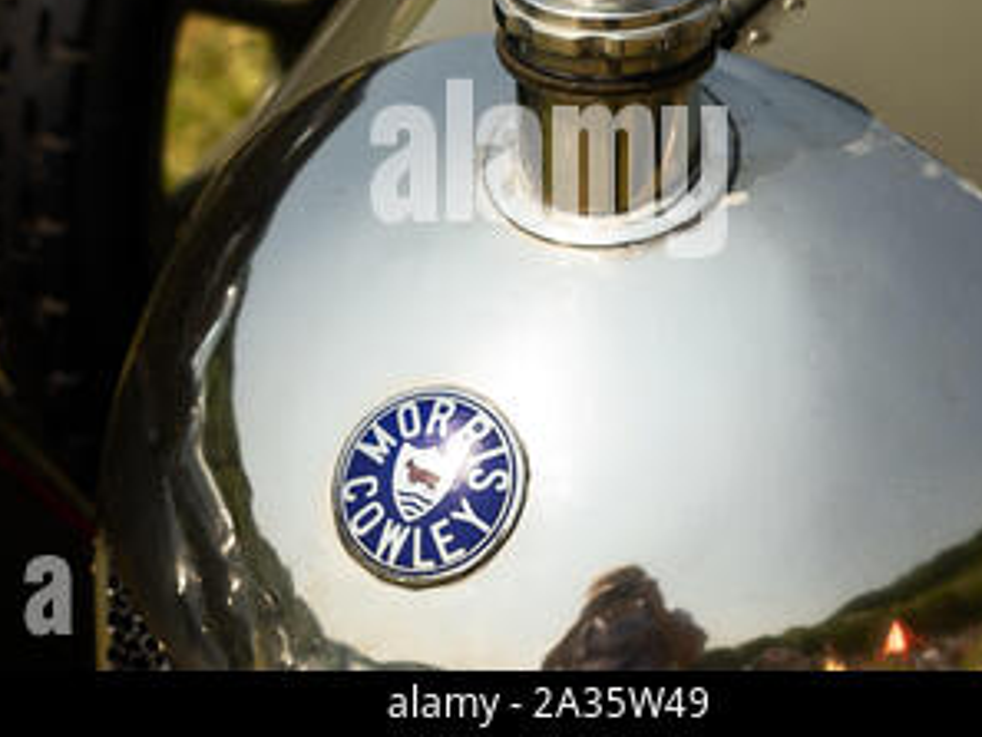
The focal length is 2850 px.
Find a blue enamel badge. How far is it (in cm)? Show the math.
Pixel: (428, 487)
Opposite edges: (365, 566), (491, 408)
Span in pixels = sqrt((491 - 365)^2 + (566 - 408)^2) = 202 px
True span: about 5.9 cm
Depth = focal length * true span / span in pixels = 2850 * 5.9 / 202 = 83.2 cm
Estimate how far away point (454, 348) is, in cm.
85.2
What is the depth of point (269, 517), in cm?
86.1
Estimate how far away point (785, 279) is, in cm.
85.3
